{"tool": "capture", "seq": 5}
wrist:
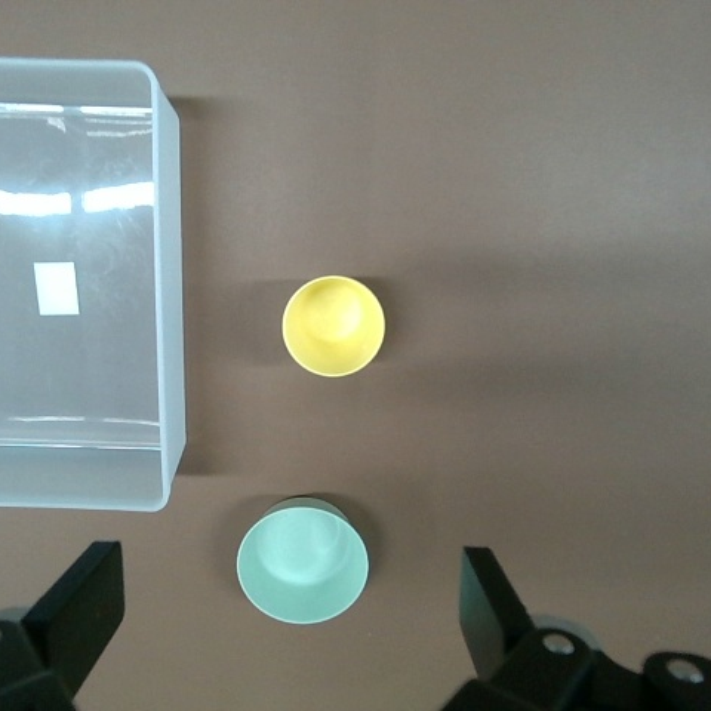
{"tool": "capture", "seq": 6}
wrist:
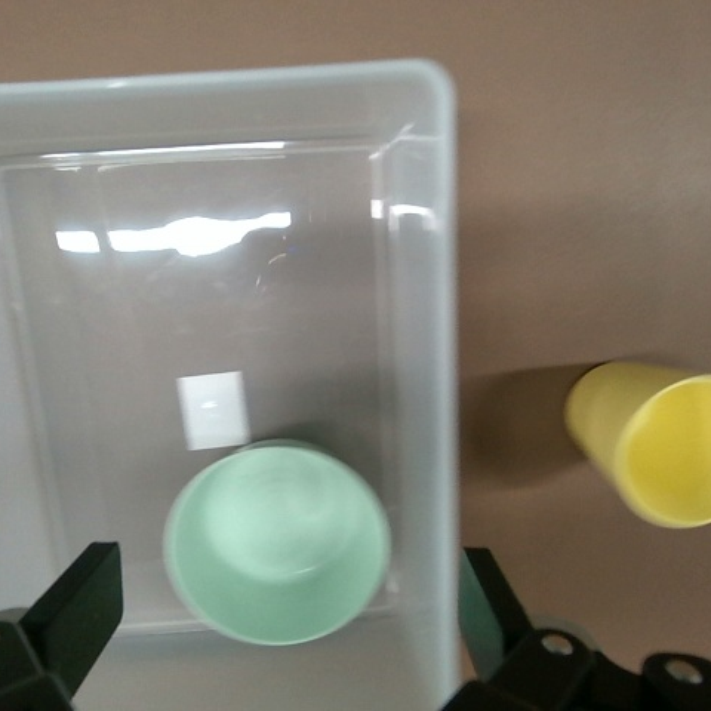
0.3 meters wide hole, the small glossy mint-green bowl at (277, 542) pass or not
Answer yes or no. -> Yes
